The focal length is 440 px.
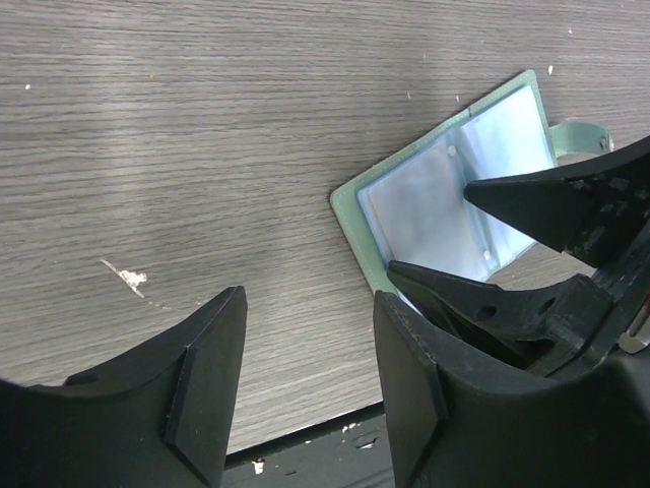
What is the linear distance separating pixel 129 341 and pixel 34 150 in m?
0.09

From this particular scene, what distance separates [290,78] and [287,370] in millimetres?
146

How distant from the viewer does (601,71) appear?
30.6 centimetres

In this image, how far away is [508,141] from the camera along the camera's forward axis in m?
0.27

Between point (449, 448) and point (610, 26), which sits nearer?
point (449, 448)

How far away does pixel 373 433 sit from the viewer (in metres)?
0.26

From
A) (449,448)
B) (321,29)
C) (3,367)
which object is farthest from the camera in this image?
(321,29)

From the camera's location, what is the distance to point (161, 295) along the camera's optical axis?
0.19m

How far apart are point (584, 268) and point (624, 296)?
0.22 meters

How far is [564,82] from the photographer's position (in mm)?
290

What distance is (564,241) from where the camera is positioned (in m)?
0.23

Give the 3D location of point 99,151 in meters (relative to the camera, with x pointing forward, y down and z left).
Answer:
(0.174, -0.037, 0.091)

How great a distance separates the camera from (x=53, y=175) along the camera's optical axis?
0.551ft

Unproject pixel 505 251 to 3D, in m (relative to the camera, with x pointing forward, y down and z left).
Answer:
(0.282, 0.005, -0.115)

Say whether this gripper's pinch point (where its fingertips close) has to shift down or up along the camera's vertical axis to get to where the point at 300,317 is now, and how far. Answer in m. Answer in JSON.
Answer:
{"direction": "down", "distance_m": 0.020}

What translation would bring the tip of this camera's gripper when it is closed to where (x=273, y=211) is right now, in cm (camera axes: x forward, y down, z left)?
(6.2, -3.4, 1.9)

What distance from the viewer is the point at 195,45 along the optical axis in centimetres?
18.4

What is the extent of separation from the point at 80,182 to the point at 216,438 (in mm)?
122

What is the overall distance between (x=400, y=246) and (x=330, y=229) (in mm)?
43

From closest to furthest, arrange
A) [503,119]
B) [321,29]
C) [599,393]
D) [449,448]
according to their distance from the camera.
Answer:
[599,393]
[449,448]
[321,29]
[503,119]

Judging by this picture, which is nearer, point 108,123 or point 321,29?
point 108,123

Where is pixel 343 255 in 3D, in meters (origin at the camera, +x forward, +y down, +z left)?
(0.234, 0.006, -0.010)

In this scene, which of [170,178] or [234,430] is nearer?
[170,178]

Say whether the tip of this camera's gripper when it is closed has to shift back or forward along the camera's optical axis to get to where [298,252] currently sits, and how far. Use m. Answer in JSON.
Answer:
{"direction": "forward", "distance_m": 0.072}

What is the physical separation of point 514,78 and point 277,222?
0.568 feet

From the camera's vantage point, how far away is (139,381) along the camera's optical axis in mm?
71

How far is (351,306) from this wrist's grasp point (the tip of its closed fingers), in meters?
0.10
